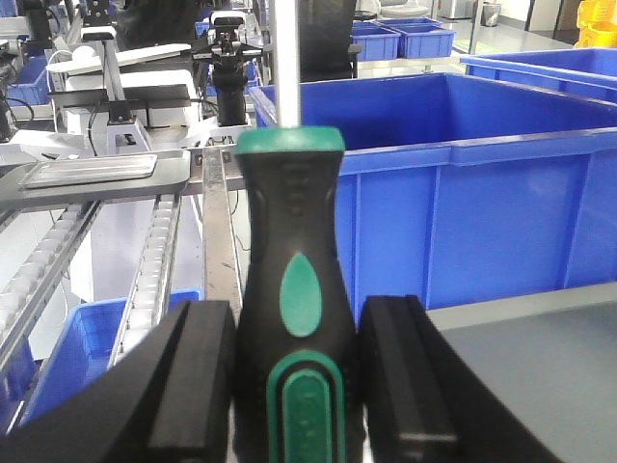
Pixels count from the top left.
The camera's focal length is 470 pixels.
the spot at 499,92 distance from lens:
0.664 m
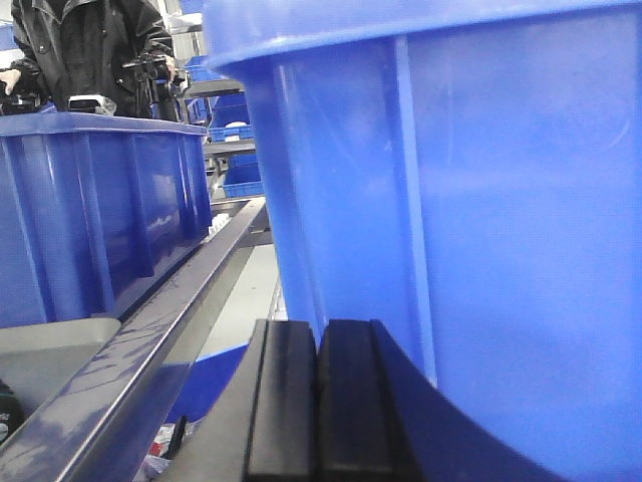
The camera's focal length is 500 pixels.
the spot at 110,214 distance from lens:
0.434 m
